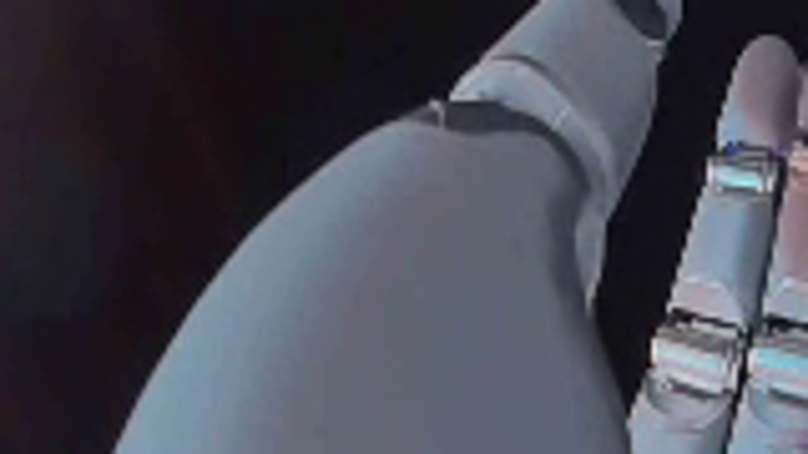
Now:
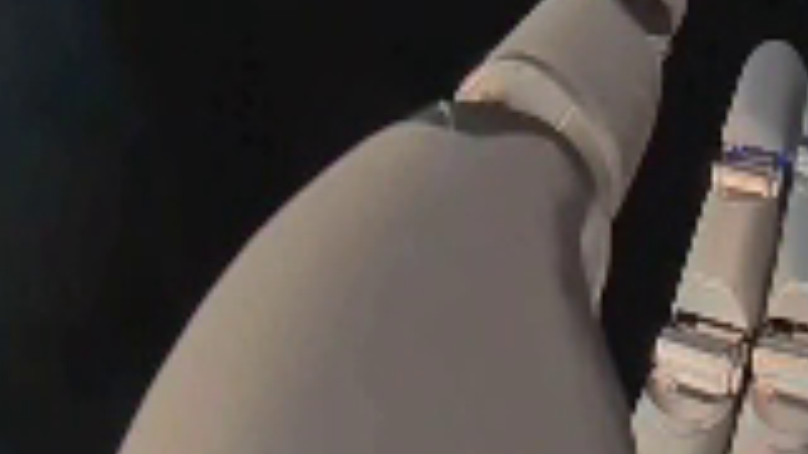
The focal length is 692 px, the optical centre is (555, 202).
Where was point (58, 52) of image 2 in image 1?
[102, 17]
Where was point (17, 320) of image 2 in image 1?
[76, 284]
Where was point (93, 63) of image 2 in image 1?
[138, 22]
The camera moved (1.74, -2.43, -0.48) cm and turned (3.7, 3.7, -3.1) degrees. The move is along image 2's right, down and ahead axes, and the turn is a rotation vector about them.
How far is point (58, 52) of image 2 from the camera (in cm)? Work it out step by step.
Match in image 1: (102, 17)
Lens distortion: too large to triangulate
Estimated depth ≈ 86.8 cm
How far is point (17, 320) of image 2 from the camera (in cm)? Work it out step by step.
Match in image 1: (76, 284)
Lens distortion: too large to triangulate
Estimated depth ≈ 77.3 cm
